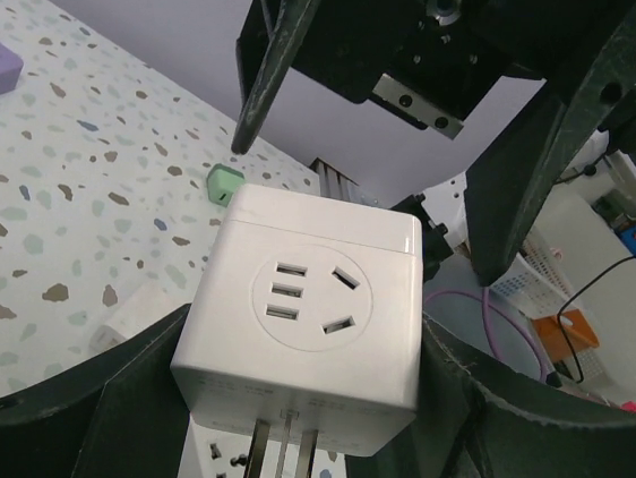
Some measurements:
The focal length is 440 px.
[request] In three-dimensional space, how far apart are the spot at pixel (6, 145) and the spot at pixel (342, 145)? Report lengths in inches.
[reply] 20.2in
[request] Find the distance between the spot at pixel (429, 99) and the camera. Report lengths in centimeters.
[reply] 20.2cm
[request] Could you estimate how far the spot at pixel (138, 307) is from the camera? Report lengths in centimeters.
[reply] 33.1cm
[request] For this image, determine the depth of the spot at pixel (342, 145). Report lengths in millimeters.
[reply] 781mm
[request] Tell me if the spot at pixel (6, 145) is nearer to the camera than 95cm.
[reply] yes
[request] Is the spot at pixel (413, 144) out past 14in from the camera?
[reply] yes
